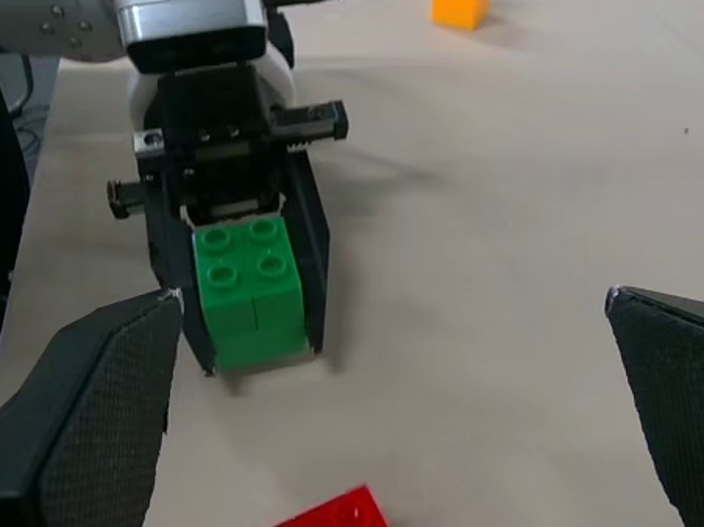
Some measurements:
Is the surface at (22, 331) more than 55 centimetres from where the picture was taken?
No.
From the camera, how far is the surface at (283, 270) (cm)? Reply in plain English.
Maybe 18.6 centimetres.
Which of the surface at (333, 466) and the surface at (49, 259) is at the front, depth-wise? Reply in plain English.
The surface at (333, 466), it seems.
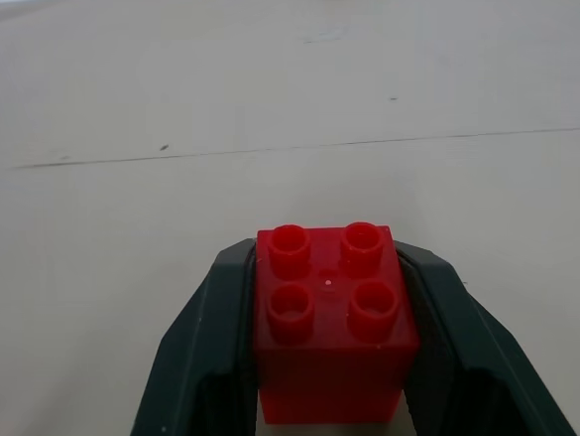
Is the surface at (402, 363) more than 5 centimetres from where the picture was taken?
Yes.
From the camera, how far is the surface at (388, 356) (cm)? Reply in plain English.
Maybe 6.9 centimetres.
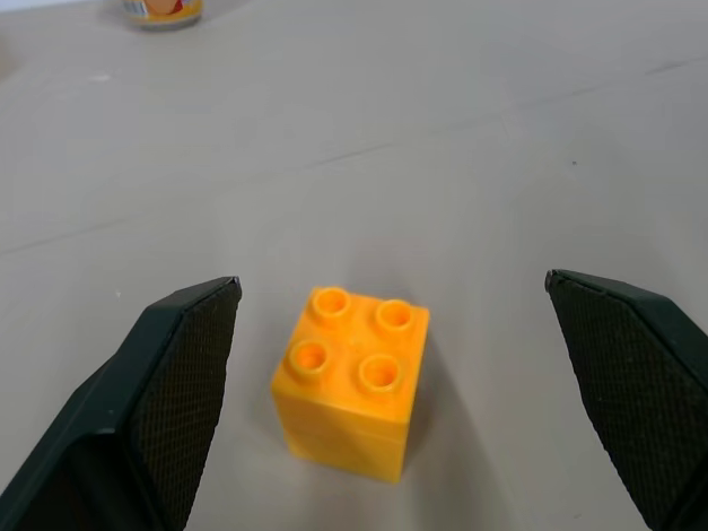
Is the surface at (453, 377) more than 8 centimetres from where the picture was taken?
Yes.
From the camera, how far is the surface at (631, 342) (cm)? Reply in plain English.
Maybe 7.1 centimetres.
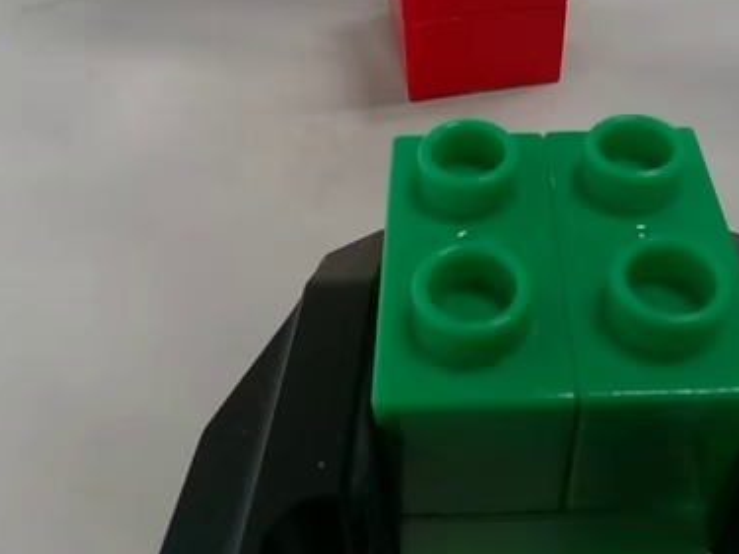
Is the surface at (663, 186) more than 5.3 centimetres from where the picture was taken?
Yes.
From the camera, how far is the surface at (667, 0) (cm)? Reply in plain English.
Maybe 16.2 centimetres.
